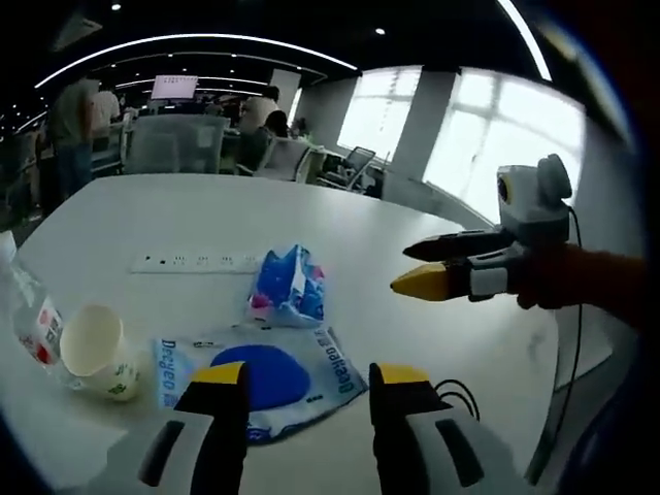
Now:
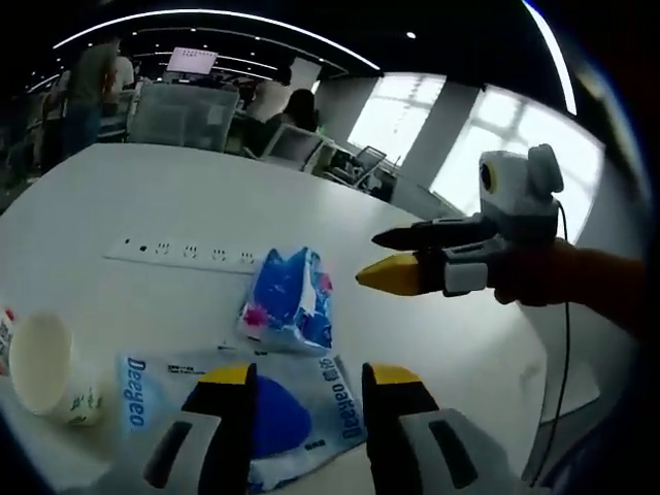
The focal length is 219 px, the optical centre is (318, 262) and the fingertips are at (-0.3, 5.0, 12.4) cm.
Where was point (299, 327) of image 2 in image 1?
[295, 306]
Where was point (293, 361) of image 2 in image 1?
[292, 332]
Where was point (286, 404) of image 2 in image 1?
[287, 366]
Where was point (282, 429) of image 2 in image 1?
[284, 386]
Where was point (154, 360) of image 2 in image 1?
[182, 339]
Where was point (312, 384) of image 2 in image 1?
[309, 348]
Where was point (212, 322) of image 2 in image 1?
[226, 310]
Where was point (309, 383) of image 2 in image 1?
[306, 348]
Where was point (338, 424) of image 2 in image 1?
[333, 381]
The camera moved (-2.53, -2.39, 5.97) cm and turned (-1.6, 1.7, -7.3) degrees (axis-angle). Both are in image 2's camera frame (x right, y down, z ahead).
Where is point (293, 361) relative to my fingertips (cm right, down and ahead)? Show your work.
In image 1: (292, 332)
Lens distortion: too large to triangulate
Estimated depth ≈ 20.0 cm
Right of the camera ≈ -2.5 cm
Down from the camera ≈ 9.7 cm
From the fingertips = (right, down, depth) − fingertips = (-2.5, 9.7, 20.0) − (-0.3, 5.0, 12.4) = (-2.2, 4.7, 7.6) cm
Would the fingertips close on that exact spot? no
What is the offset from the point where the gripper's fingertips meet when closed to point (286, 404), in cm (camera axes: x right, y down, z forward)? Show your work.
In image 1: (287, 366)
Lens distortion: too large to triangulate
Estimated depth ≈ 16.3 cm
Right of the camera ≈ -2.9 cm
Down from the camera ≈ 12.5 cm
From the fingertips = (right, down, depth) − fingertips = (-2.9, 12.5, 16.3) − (-0.3, 5.0, 12.4) = (-2.6, 7.5, 3.9) cm
Would the fingertips close on that exact spot? no
